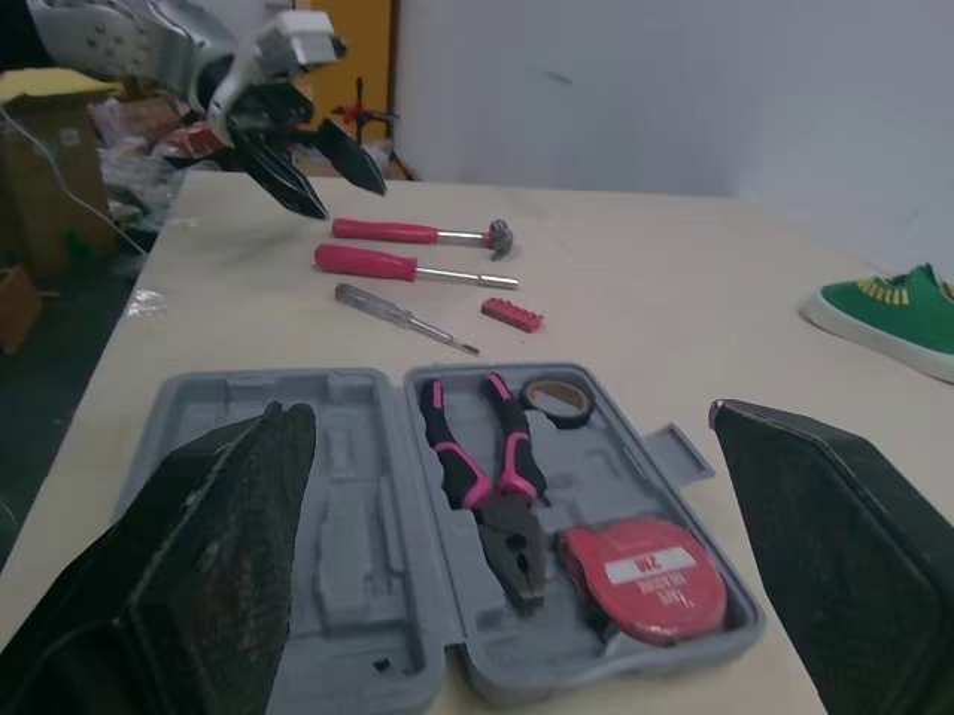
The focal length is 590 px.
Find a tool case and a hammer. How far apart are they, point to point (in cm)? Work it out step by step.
Tool case: at (395, 587), depth ≈ 23.2 cm
Hammer: at (498, 239), depth ≈ 58.3 cm
Offset in the image plane ≈ 21.5 cm
Depth offset = 58.3 - 23.2 = 35.1 cm
Total distance = √(offset in the image plane² + depth offset²) = √(21.5² + 35.1²) = 41.2 cm
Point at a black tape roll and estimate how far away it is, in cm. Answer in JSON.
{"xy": [568, 401], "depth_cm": 36.2}
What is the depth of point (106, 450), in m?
0.29
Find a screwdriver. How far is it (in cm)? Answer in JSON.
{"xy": [352, 297], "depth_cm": 45.9}
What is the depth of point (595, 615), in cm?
22.9
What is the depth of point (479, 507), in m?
0.27
